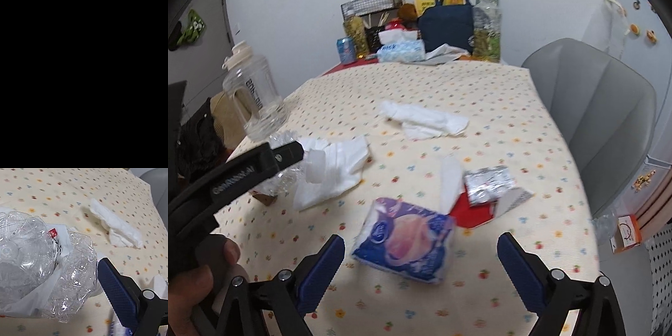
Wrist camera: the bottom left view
Is the spot at column 49, row 168 more in the foreground than the spot at column 2, row 186?
a) No b) Yes
a) No
What's the depth of the spot at column 119, row 207 in this frame?
a) 35cm b) 20cm c) 12cm d) 7cm
a) 35cm
Please estimate how far the spot at column 121, row 283 lies from the spot at column 43, row 284.
a) 5cm b) 3cm
a) 5cm
Along the viewing direction, how far away is the spot at column 43, row 284?
a) 4cm b) 10cm c) 3cm d) 6cm
b) 10cm
Let me know the depth of the spot at column 29, row 250.
a) 10cm b) 35cm c) 65cm d) 18cm
a) 10cm
Please compute the straight-line distance between the spot at column 29, row 250 and the spot at column 119, row 207.
a) 15cm b) 7cm c) 4cm d) 29cm
d) 29cm
Length of the straight line joining the spot at column 49, row 168 and the spot at column 2, row 186?
a) 49cm b) 25cm c) 13cm d) 7cm
c) 13cm
The spot at column 121, row 283 or the spot at column 84, row 321, farther from camera?
a) the spot at column 84, row 321 b) the spot at column 121, row 283
a) the spot at column 84, row 321
